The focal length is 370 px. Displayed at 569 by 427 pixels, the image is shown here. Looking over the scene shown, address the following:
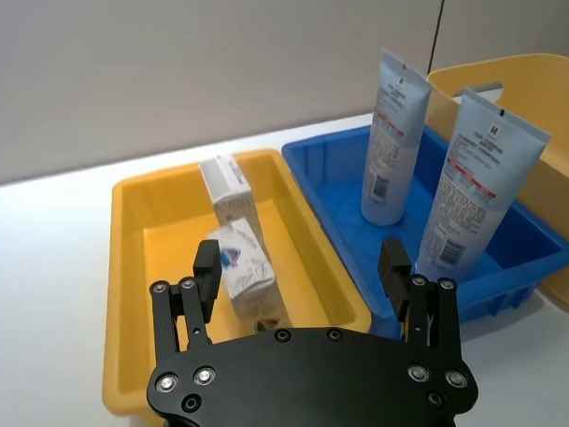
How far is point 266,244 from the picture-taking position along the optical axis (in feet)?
1.38

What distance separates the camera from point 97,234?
42.7 centimetres

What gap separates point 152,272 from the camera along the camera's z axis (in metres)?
0.40

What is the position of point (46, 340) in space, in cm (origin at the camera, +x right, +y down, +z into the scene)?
(-22.0, 11.7, 33.8)

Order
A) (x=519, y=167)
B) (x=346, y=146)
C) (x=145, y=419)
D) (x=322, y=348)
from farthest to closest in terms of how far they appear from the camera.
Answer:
1. (x=346, y=146)
2. (x=145, y=419)
3. (x=519, y=167)
4. (x=322, y=348)

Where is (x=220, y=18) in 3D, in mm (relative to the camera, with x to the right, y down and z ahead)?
(-73, -224, 418)

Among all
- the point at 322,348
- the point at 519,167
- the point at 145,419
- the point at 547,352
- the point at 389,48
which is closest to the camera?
the point at 322,348

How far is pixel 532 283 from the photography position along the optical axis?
0.936ft

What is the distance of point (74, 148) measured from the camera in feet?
1.52

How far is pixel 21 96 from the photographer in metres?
0.40

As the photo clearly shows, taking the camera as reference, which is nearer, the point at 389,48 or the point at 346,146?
the point at 346,146

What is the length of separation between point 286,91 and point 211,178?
0.777ft

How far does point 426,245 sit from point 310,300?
122mm

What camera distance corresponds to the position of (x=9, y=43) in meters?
0.37

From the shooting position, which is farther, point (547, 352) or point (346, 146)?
point (346, 146)

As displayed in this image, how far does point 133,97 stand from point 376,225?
0.33m

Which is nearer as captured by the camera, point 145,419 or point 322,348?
point 322,348

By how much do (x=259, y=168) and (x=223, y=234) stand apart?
17.2 cm

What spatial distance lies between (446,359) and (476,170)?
0.659 feet

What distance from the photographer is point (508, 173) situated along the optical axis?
24.9 cm

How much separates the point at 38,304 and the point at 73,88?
0.24m

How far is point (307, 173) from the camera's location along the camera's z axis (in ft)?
1.52

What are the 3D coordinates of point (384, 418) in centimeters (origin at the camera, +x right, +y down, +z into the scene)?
(2.6, 5.4, 9.6)
